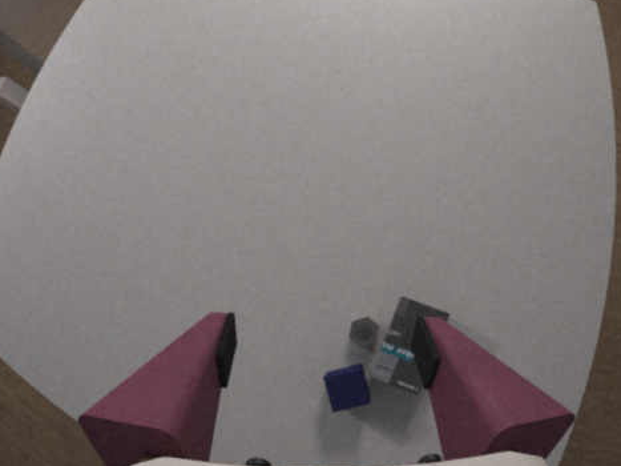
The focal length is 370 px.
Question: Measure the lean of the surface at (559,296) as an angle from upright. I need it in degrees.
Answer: 90

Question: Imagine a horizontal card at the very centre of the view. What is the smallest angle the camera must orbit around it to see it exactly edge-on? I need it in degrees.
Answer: 74

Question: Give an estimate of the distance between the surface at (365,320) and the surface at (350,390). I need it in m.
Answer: 0.066

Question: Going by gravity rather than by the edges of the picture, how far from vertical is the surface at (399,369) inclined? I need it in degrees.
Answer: 90

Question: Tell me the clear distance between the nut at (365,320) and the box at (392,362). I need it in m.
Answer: 0.006

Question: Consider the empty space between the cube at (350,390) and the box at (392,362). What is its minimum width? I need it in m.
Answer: 0.006

